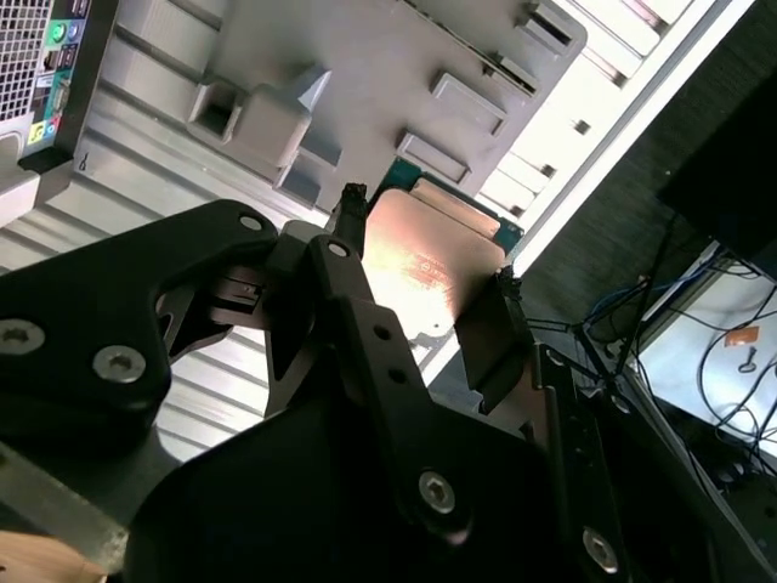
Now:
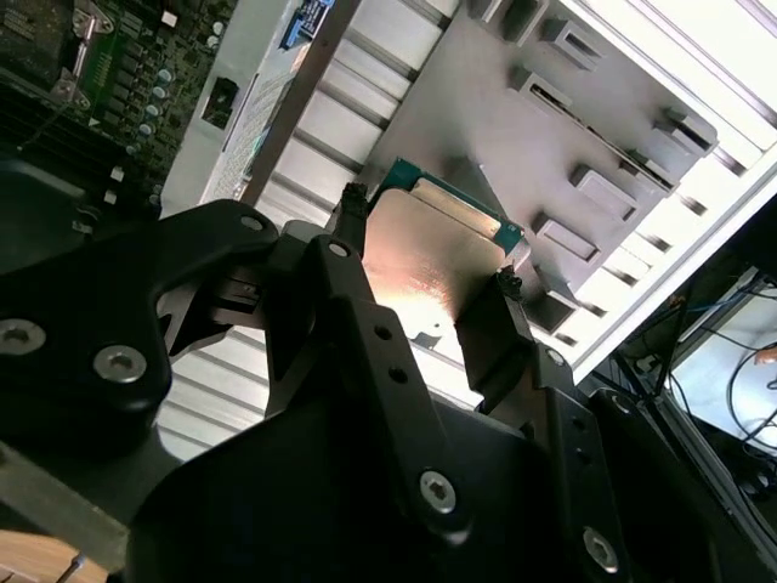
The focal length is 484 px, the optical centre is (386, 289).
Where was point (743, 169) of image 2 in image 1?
[624, 79]
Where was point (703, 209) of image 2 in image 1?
[587, 127]
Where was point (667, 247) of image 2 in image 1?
[552, 171]
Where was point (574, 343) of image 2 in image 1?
hidden
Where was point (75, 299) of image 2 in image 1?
on the gripper
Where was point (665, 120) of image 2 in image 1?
[526, 16]
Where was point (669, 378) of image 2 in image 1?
[636, 360]
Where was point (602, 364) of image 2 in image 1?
[569, 347]
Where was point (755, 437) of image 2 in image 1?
[728, 423]
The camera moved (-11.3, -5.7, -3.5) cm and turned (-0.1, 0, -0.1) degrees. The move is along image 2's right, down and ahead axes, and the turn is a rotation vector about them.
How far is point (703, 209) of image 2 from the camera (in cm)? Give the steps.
In image 1: (587, 127)
Lens distortion: small
With the camera's turn undone = (587, 127) rotated by (0.1, 0, 0.1) degrees = (587, 126)
Parallax in x = 587 - 703 = -116 px
Pixels from centre = 587 - 386 = 201 px
Depth = (focal length * move right - pixels from centre * move ahead) / parallax = (484 * (-11.3) - 201 * (-3.5)) / (-116) = (-5469.2 - (-703.5)) / (-116) = -4765.7 / (-116) = 41.1 cm
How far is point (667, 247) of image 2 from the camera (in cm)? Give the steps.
In image 1: (552, 171)
Lens distortion: small
With the camera's turn undone = (552, 171) rotated by (0.1, 0, 0.1) degrees = (552, 170)
Parallax in x = 552 - 667 = -115 px
Pixels from centre = 552 - 386 = 166 px
Depth = (focal length * move right - pixels from centre * move ahead) / parallax = (484 * (-11.3) - 166 * (-3.5)) / (-115) = (-5469.2 - (-581)) / (-115) = -4888.2 / (-115) = 42.5 cm
